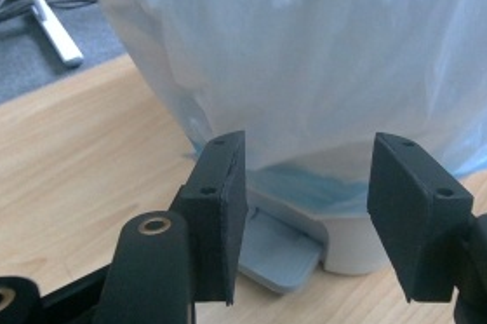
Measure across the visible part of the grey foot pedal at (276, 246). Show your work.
Real span ≈ 4.0 cm
Edges: (257, 282), (288, 226)
Span in the image = √((288 − 257)² + (282 − 226)²) = 64 px
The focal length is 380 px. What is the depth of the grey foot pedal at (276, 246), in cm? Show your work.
Depth = focal length × real span / span in the image = 380 × 4.0 / 64 = 23.8 cm
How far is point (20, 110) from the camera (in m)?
0.36
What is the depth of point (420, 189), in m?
0.08
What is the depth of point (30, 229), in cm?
28.1
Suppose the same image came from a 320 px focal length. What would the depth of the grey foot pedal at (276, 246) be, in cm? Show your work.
Depth = focal length × real span / span in the image = 320 × 4.0 / 64 = 20.0 cm
